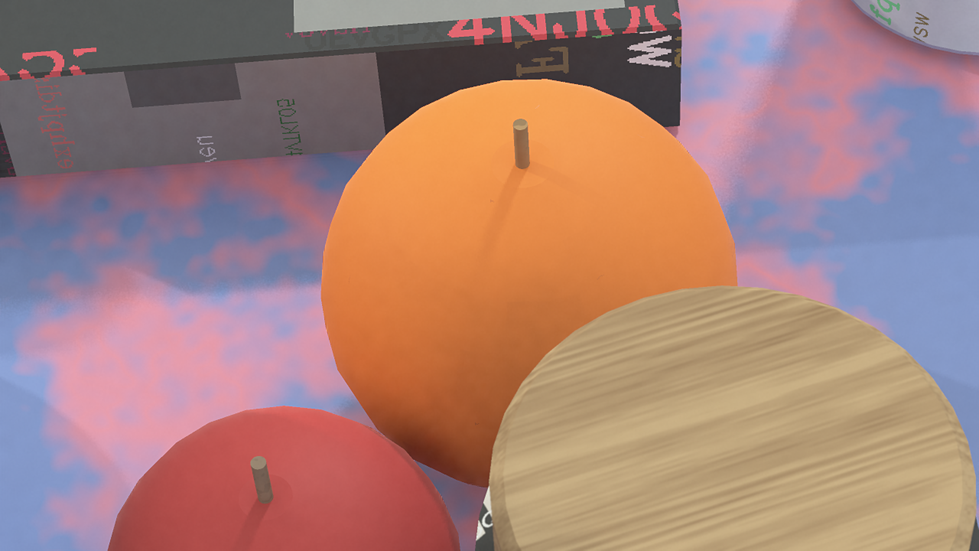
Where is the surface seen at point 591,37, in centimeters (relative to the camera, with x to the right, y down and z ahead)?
(2.0, -4.7, 50.5)

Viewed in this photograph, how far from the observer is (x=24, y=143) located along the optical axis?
520 millimetres

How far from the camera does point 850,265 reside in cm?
50.5

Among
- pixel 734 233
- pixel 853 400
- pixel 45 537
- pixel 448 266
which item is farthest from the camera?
pixel 734 233

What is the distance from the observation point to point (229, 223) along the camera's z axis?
1.702 ft

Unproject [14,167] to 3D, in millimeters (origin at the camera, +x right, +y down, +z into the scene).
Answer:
(-98, -22, 526)

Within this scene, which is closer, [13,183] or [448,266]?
[448,266]

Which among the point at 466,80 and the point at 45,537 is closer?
the point at 45,537

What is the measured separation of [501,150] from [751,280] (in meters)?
0.086

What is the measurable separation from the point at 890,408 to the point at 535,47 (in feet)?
0.587

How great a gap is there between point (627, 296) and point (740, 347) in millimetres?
78

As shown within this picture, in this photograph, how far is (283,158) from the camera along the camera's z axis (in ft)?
1.735

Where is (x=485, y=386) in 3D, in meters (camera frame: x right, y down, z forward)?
(-0.001, 0.019, 0.430)

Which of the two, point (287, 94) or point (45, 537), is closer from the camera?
point (45, 537)

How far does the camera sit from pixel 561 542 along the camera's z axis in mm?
335

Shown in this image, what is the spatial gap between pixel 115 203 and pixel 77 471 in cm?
6.5

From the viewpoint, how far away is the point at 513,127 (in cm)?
42.7

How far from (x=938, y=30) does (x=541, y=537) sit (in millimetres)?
228

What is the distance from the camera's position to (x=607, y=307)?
0.428m

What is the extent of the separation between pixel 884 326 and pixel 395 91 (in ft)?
0.354

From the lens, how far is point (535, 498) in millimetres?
339

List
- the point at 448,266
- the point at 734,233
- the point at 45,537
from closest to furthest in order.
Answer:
the point at 448,266 → the point at 45,537 → the point at 734,233

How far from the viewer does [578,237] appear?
428 mm
